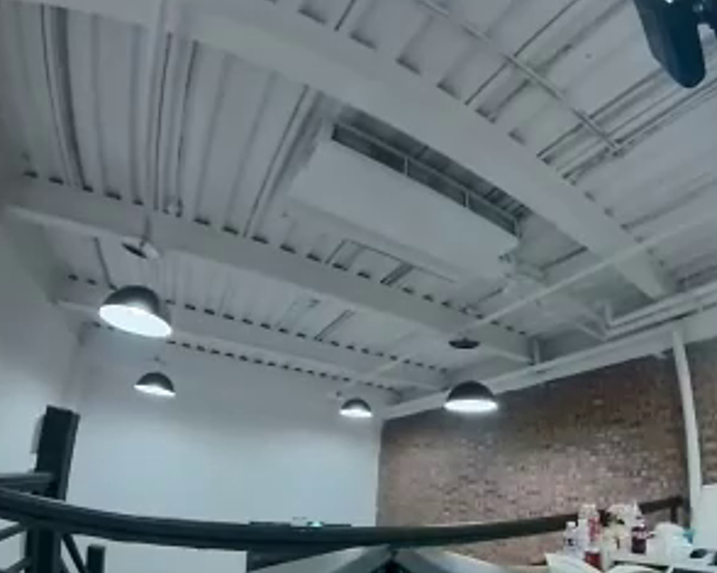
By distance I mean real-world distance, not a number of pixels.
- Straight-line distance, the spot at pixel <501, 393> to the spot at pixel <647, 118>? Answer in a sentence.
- The estimated distance from the spot at pixel <647, 118> to the spot at pixel <501, 393> is 3.7 m.
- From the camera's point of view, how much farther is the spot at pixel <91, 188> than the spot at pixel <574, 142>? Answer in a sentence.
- The additional distance from the camera to the spot at pixel <91, 188>, beyond the spot at pixel <574, 142>, is 0.7 m.
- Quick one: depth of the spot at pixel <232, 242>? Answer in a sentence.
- The range from the camera to the spot at pixel <232, 242> is 3.0 m.
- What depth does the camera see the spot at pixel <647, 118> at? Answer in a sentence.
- The spot at pixel <647, 118> lies at roughly 1.7 m from the camera.
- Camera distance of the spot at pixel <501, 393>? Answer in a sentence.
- From the viewpoint of this photo, the spot at pixel <501, 393> is 4.5 m away.
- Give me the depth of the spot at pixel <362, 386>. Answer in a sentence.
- The image puts the spot at pixel <362, 386> at a depth of 6.3 m.
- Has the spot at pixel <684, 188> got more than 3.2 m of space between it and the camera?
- No.
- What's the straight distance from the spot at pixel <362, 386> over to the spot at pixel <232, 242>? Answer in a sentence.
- The direct distance between the spot at pixel <362, 386> and the spot at pixel <232, 242> works out to 4.1 m.
